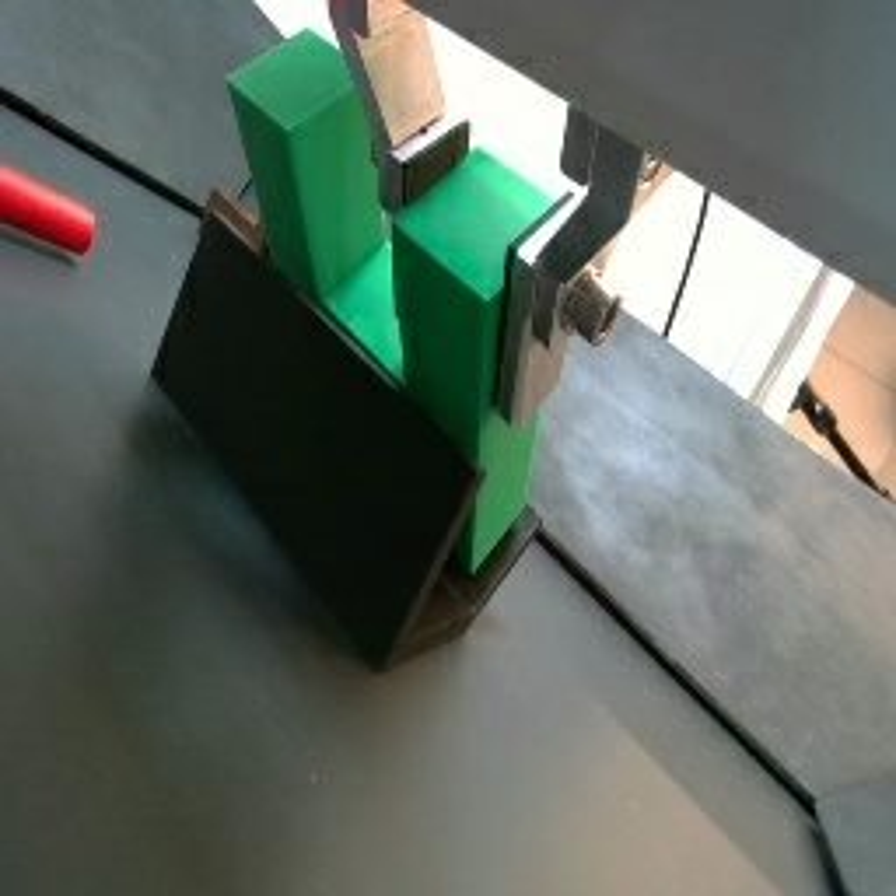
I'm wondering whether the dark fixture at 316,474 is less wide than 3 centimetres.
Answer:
No.
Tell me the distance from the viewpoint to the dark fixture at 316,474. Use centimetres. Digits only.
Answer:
15.8
